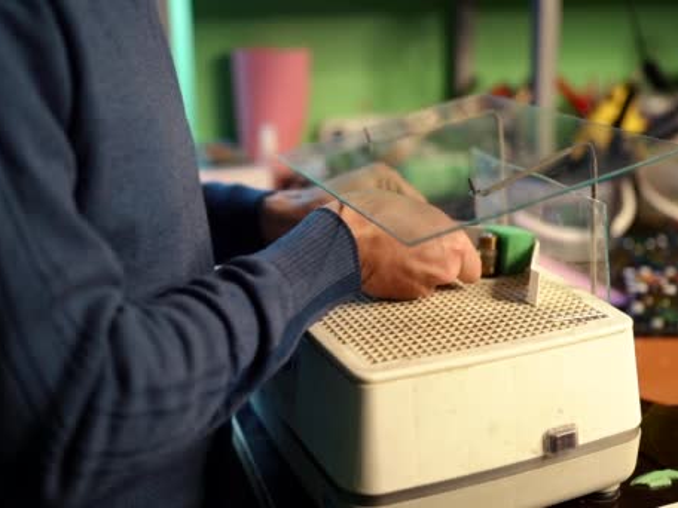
what is distance of the perforated metal grid top to the camera
(1) 0.818m
(2) 0.313m
(3) 0.506m
1

How far is the point at (512,398) from me, looking through this camera?
(1) 0.422m
(2) 0.779m
2

Please estimate how far the point at (504,352) lies from the perforated metal grid top located at (454,320).
(1) 0.107m
(2) 0.210m
(3) 0.054m
3

The point at (504,352) vs the point at (72,247): how much deeper into the scene is the first?
(1) 0.066m
(2) 0.111m
2

